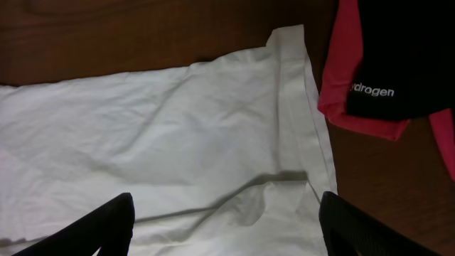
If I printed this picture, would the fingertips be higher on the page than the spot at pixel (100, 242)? yep
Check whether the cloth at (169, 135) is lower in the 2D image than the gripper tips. nope
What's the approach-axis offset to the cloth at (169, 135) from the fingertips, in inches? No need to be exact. about 8 inches
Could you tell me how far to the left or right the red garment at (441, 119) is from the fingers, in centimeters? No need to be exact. 23 centimeters to the right
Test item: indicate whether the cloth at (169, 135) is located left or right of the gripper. left
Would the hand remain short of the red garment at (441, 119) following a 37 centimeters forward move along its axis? nope
